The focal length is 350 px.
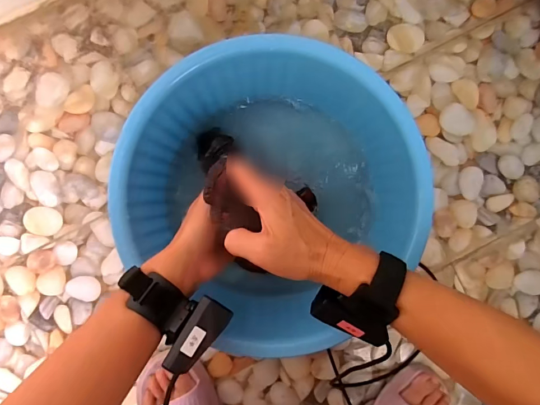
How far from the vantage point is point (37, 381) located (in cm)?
25.0

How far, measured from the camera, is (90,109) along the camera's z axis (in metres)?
0.514

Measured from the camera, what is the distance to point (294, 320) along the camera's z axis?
42.8 centimetres

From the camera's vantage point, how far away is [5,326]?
1.708 feet

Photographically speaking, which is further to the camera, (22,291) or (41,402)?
(22,291)

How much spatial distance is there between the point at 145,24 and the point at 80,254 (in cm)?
35.6

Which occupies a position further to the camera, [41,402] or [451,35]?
[451,35]

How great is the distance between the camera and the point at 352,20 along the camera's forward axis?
51.5 cm

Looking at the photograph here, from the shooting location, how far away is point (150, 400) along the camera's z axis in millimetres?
498

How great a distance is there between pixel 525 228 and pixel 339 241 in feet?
1.360

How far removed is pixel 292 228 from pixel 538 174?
474mm

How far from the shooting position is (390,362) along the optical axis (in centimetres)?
53.8

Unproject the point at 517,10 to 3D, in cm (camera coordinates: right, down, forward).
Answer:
(37.2, -28.8, 52.6)

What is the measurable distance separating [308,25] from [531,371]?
482 millimetres

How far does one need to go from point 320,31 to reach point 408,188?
0.911 feet

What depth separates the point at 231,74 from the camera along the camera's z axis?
0.416 metres

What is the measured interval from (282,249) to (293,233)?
1.7 cm

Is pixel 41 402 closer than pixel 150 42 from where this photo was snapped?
Yes

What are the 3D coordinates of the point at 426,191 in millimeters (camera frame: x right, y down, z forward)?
(170, -11, 378)

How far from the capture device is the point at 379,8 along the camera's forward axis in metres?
0.520

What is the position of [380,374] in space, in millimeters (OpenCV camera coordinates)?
(170, 264, 536)
